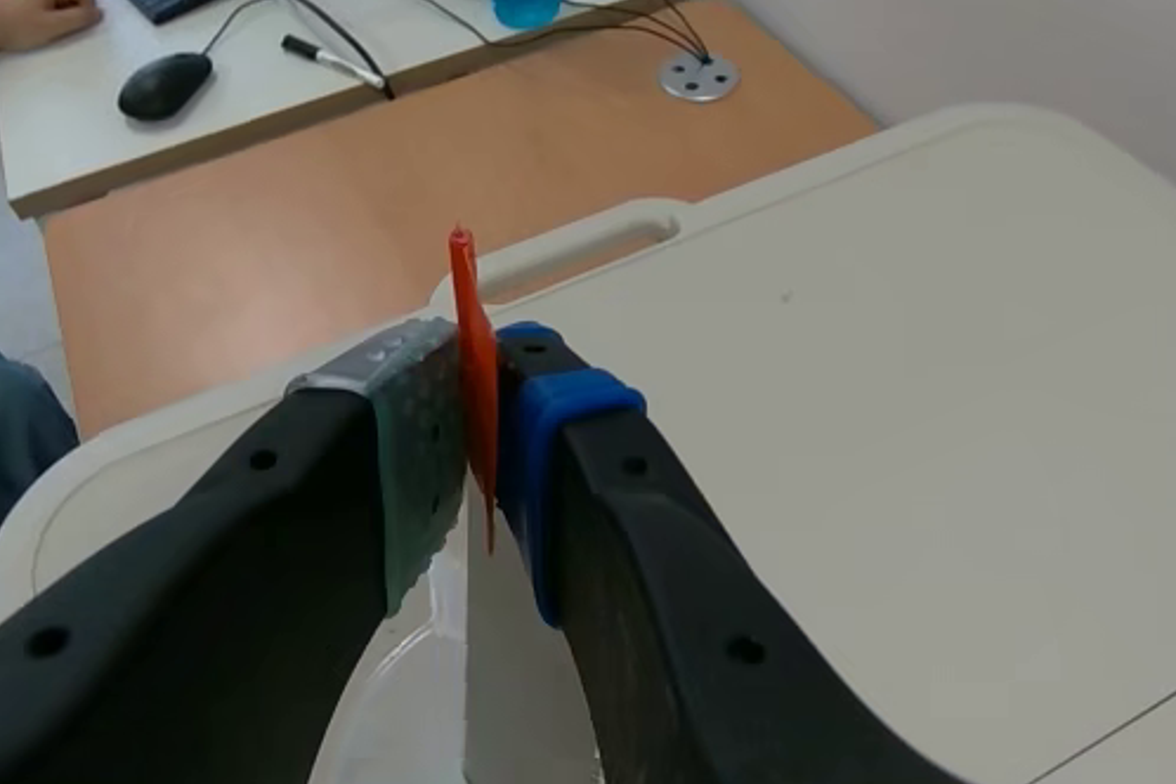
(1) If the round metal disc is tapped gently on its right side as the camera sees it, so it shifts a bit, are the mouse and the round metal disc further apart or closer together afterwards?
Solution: Closer together.
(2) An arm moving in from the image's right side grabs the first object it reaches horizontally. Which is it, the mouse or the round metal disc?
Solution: The round metal disc.
